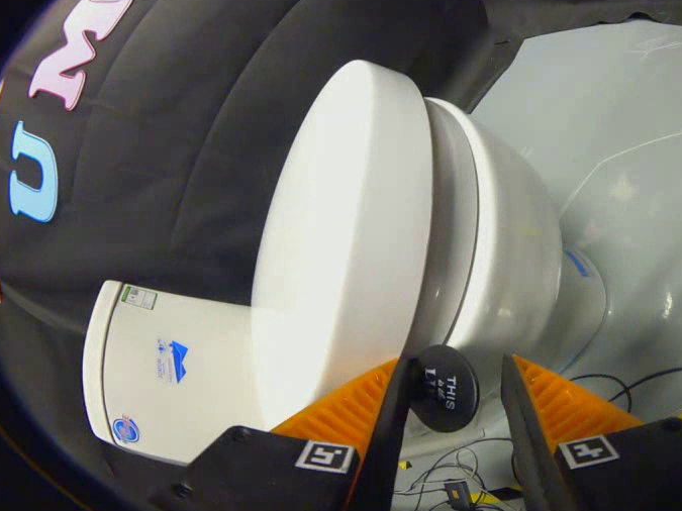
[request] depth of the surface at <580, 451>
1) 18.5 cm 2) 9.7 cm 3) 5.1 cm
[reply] 3
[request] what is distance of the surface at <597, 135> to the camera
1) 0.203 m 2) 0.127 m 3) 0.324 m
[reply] 3
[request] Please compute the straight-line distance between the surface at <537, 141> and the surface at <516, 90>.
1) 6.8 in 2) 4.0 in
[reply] 1
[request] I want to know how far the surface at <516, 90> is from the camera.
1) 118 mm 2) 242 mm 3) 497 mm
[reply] 3
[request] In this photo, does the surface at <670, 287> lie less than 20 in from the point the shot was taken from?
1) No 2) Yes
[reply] 2
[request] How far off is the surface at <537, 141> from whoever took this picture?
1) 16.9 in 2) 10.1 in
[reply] 1
